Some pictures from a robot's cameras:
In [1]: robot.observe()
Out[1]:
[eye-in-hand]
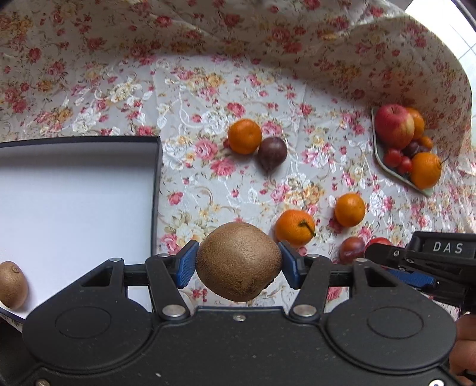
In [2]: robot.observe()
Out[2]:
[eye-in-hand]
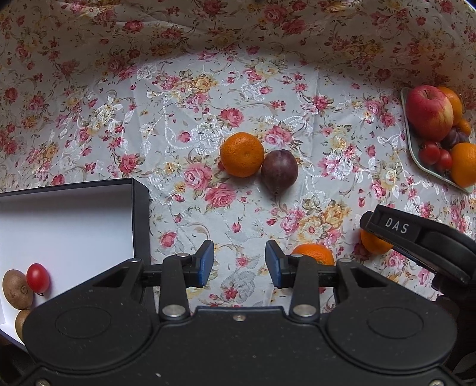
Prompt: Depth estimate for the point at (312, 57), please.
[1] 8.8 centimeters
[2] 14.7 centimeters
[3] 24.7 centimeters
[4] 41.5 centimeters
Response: 3

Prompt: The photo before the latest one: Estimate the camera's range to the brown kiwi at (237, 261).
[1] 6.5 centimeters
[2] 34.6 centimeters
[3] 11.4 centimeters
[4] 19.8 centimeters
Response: 3

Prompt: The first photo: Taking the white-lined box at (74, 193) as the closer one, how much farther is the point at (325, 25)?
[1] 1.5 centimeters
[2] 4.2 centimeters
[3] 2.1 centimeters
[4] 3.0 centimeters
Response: 2

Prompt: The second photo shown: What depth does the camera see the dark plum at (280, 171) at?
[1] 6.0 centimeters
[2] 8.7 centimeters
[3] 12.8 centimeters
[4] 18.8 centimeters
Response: 4

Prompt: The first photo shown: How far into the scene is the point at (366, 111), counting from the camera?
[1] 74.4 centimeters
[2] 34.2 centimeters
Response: 2

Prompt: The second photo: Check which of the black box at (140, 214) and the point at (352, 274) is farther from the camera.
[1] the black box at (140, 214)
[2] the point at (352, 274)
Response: 1

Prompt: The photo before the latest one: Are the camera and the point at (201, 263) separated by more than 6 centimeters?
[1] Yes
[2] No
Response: 1

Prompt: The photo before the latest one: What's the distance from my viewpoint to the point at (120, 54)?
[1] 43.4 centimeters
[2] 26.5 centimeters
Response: 2

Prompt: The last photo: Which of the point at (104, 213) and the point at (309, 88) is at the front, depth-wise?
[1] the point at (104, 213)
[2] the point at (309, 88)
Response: 1

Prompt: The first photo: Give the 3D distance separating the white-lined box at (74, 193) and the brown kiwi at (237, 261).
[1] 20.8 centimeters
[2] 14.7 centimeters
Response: 1

